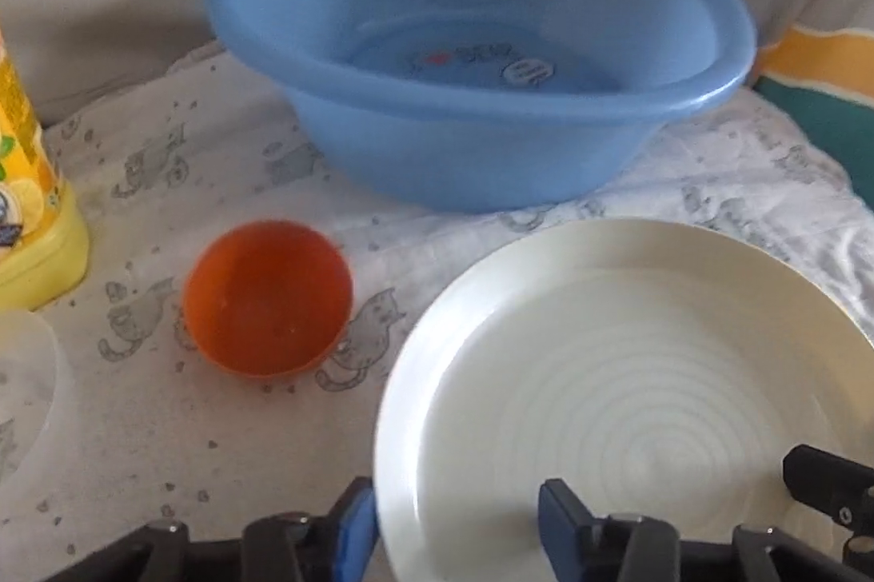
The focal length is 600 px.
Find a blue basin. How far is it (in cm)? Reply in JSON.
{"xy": [475, 41], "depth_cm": 36.3}
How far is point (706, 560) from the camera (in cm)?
9.2
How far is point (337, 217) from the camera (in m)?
0.280
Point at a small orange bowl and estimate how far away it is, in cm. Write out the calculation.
Location: (267, 299)
Edges: (224, 371), (313, 228)
Apparent size = √((313 - 224)² + (371 - 228)²) = 168 px
Physical size ≈ 6.6 cm
Distance = focal length × physical size / apparent size = 600 × 6.6 / 168 = 23.6 cm
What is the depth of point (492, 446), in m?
0.171
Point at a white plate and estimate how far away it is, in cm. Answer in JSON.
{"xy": [650, 355], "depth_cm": 18.7}
